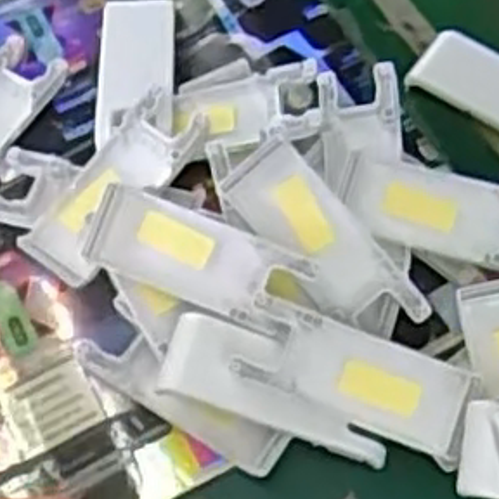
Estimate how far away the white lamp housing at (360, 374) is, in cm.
47.0
